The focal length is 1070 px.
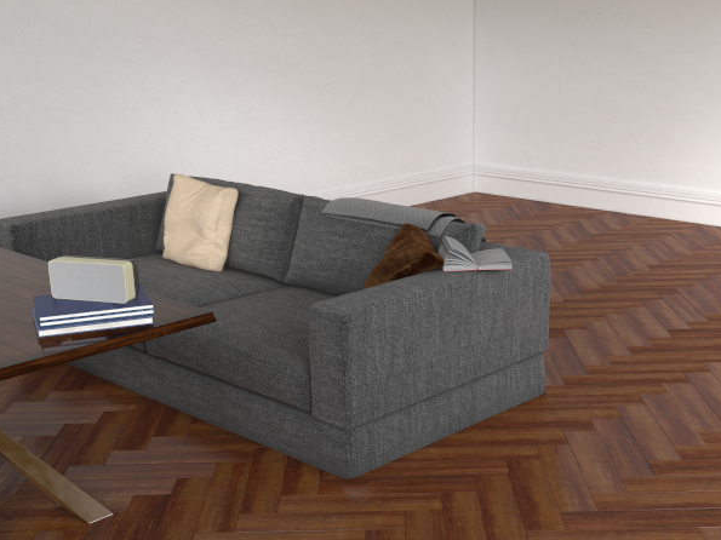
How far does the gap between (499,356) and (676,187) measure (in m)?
4.33

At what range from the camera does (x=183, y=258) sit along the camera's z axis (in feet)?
18.5

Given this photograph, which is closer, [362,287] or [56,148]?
[362,287]

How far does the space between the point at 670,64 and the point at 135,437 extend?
5433 millimetres

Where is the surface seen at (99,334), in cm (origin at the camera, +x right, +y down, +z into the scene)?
(-79, 20, 326)

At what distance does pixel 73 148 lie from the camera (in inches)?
272

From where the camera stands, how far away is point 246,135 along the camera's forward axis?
7851 millimetres

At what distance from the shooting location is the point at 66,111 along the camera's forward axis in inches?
269

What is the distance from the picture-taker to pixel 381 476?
397 cm

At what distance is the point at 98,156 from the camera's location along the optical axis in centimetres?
704

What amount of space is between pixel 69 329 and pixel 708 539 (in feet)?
7.02

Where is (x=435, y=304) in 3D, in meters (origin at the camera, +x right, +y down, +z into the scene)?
(0.29, 0.13, 4.14)

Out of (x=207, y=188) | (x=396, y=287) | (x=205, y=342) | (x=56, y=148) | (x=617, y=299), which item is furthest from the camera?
(x=56, y=148)

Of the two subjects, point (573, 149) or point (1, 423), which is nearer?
point (1, 423)

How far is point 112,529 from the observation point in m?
3.62

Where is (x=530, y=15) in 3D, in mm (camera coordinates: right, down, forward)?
(1394, -2085, 8968)

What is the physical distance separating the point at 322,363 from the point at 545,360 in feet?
5.43

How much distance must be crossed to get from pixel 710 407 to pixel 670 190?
13.2ft

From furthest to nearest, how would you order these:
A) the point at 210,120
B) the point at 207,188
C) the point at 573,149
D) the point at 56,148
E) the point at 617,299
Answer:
the point at 573,149 > the point at 210,120 > the point at 56,148 > the point at 617,299 > the point at 207,188

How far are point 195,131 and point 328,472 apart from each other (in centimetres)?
405

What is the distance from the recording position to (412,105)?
9022mm

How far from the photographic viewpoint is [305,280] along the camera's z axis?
518cm

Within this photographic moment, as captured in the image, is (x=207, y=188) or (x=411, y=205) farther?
(x=411, y=205)
